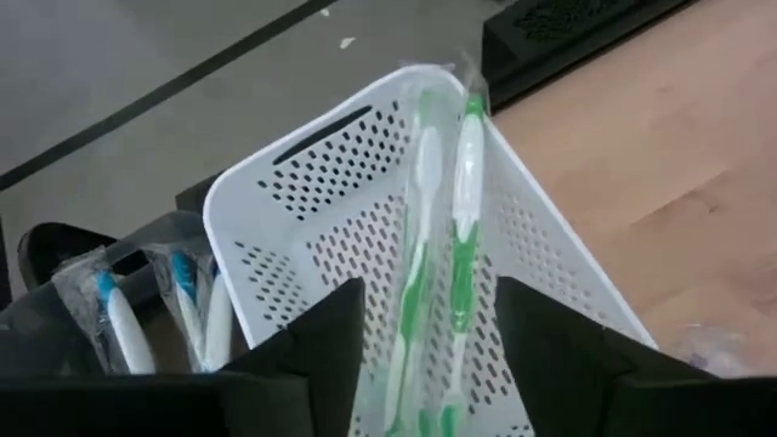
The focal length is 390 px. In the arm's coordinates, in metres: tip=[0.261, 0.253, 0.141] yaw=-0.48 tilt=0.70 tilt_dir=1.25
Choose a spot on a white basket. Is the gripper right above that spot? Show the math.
White basket: pixel (304, 208)
Where the gripper would land: (437, 323)
Error right in the picture ≈ -0.087 m
Error up in the picture ≈ 0.079 m
Picture right, in the arm's axes = (cos(yaw), sin(yaw)) = (cos(-0.48), sin(-0.48)) = (0.887, -0.462)
Picture up, in the arm's axes = (-sin(yaw), cos(yaw)) = (0.462, 0.887)
Move = error right × picture right + error up × picture up = -0.087 × (0.887, -0.462) + 0.079 × (0.462, 0.887) = (-0.041, 0.110) m
New position = tip + move = (0.261, 0.253) + (-0.041, 0.110) = (0.220, 0.363) m
Distance to move = √((-0.041)² + 0.110²) = 0.117 m
Lined up (within 0.02 m)? 0.117 ≥ 0.02, so no
